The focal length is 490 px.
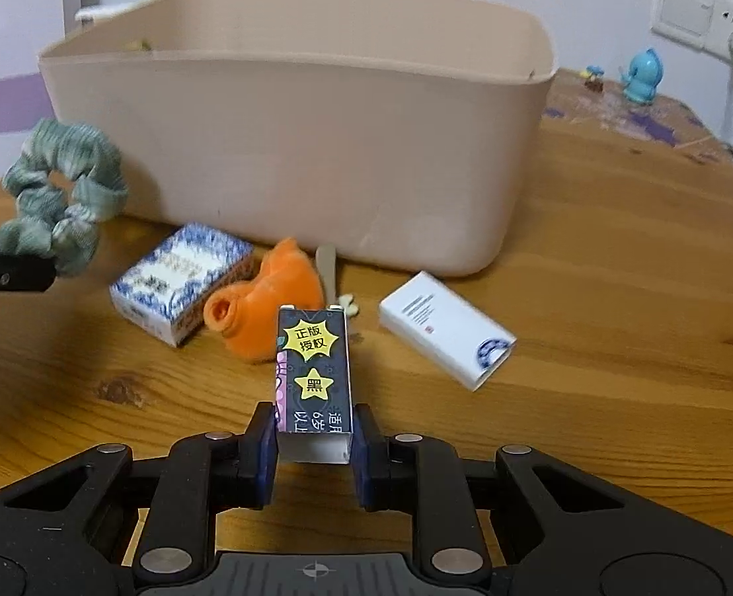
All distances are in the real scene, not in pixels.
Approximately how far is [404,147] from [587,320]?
0.139 meters

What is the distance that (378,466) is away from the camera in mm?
100

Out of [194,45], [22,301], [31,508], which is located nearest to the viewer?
[31,508]

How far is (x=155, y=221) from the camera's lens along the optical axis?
0.301 metres

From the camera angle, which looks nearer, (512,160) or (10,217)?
(512,160)

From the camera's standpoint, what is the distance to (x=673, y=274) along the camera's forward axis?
28.9 centimetres

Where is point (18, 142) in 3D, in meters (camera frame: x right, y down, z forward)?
(-0.565, -0.263, 0.636)

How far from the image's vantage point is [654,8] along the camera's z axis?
0.494m

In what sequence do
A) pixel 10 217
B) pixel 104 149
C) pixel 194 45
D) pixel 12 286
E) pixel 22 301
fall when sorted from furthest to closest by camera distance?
pixel 194 45 → pixel 10 217 → pixel 22 301 → pixel 104 149 → pixel 12 286

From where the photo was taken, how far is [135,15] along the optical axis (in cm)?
31.1

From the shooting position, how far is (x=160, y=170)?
0.829 ft

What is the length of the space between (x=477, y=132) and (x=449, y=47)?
0.644 feet

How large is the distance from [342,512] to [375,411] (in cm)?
4.9

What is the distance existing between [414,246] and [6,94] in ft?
2.430

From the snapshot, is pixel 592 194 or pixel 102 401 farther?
pixel 592 194

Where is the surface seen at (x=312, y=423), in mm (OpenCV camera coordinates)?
(-15, 36, 137)

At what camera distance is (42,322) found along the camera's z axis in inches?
9.26

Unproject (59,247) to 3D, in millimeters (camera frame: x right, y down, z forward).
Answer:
(-154, -26, 214)

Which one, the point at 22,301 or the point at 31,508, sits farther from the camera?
the point at 22,301

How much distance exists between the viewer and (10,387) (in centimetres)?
20.2

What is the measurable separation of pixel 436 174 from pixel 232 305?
107 millimetres

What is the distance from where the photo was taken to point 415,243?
0.249 meters

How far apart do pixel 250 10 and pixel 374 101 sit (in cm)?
25.1
